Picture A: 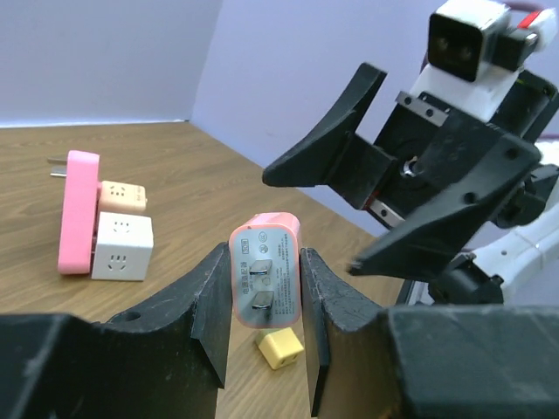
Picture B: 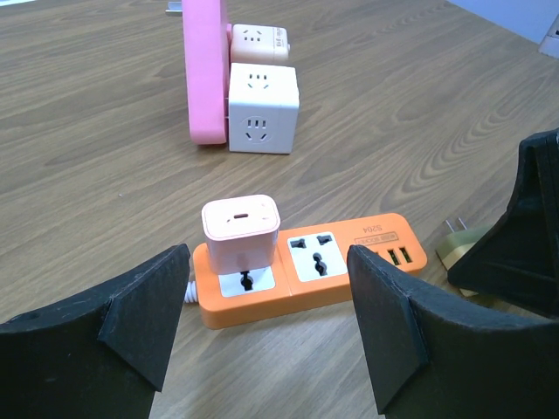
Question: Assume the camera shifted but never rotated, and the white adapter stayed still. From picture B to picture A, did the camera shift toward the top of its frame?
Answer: Yes

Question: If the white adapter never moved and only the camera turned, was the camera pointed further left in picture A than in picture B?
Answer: No

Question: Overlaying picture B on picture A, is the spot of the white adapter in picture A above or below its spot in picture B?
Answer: Below

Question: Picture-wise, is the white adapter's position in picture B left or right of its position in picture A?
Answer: Right

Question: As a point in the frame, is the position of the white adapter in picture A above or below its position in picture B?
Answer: Below

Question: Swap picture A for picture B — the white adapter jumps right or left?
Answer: Right

